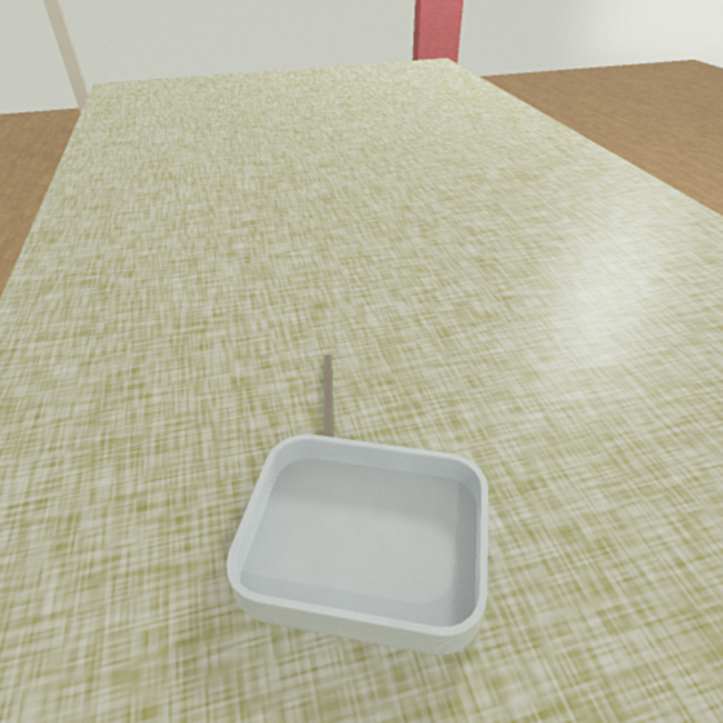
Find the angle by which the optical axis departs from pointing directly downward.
49°.
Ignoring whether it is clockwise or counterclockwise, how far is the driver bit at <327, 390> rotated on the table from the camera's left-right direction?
87°.
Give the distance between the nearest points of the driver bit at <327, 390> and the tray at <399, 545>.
1cm.
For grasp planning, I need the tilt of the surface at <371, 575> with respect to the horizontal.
0°.
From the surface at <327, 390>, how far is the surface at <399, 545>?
12cm.
